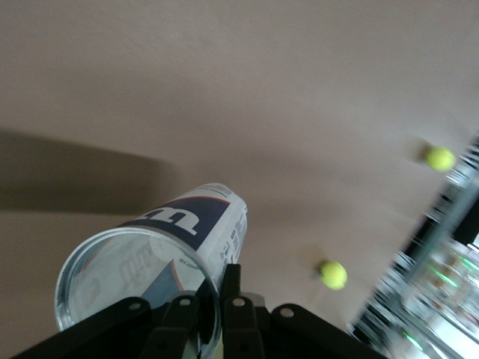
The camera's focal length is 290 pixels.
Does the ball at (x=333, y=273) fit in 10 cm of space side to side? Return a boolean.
true
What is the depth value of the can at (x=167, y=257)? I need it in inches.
8.2 in
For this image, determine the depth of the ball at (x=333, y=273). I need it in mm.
747 mm
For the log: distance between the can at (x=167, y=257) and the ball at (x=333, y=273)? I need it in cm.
63.7 cm
